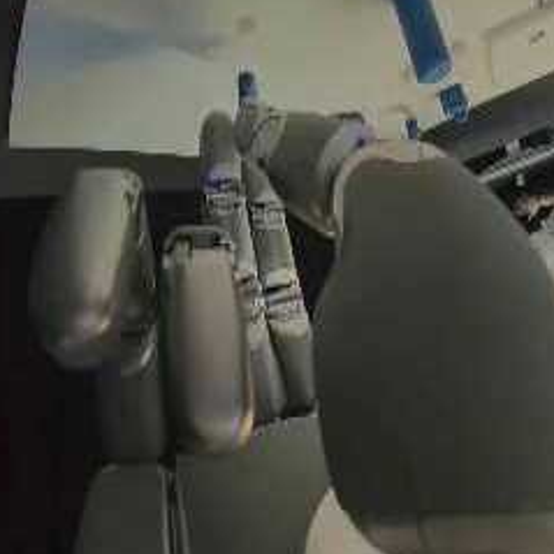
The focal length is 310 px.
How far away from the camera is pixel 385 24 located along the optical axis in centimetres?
13.6

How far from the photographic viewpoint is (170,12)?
4.08 inches

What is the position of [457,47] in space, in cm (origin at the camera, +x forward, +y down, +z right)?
(16.6, -12.7, 12.2)

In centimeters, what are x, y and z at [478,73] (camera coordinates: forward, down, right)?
(20.4, -13.9, 16.9)

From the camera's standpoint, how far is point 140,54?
12.0 centimetres

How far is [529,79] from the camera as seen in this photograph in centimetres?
23.4

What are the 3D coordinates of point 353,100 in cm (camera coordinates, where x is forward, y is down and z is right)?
(22.3, -11.1, 5.8)

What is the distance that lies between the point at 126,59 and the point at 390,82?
0.180 metres

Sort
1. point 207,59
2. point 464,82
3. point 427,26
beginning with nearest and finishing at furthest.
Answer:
1. point 427,26
2. point 207,59
3. point 464,82

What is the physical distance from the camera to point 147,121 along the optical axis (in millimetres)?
181

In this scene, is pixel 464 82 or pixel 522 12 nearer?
pixel 522 12

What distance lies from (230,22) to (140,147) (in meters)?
0.121

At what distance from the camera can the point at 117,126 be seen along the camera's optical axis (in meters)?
0.174

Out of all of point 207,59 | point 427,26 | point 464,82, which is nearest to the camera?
point 427,26

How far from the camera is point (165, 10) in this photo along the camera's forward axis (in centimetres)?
10.2

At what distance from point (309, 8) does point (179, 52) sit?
0.062 m

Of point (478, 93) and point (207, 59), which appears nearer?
point (207, 59)

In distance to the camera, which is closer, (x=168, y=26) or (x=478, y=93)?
(x=168, y=26)

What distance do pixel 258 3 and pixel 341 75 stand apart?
0.090 m

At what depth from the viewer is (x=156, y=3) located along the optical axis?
0.318 ft

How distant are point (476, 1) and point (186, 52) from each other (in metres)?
0.159

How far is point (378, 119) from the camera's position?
0.270m
